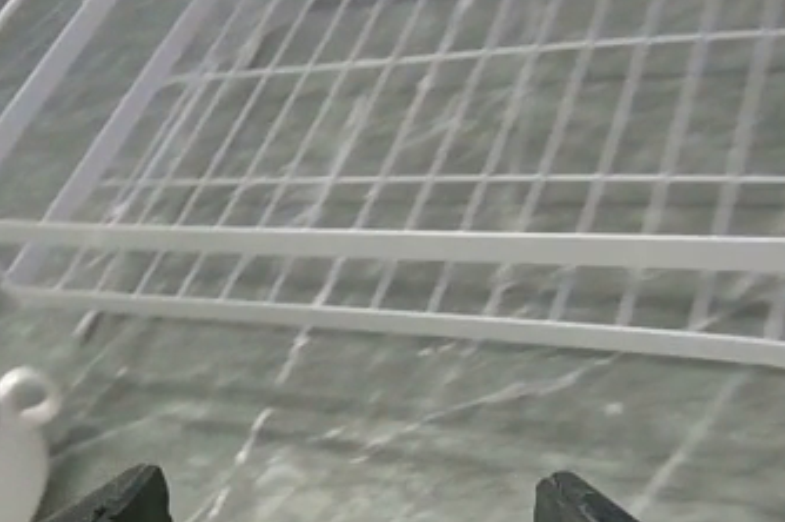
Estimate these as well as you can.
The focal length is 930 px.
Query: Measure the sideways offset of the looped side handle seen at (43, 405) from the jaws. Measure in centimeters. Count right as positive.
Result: -17.5
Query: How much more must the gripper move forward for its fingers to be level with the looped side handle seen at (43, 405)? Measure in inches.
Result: 8.2
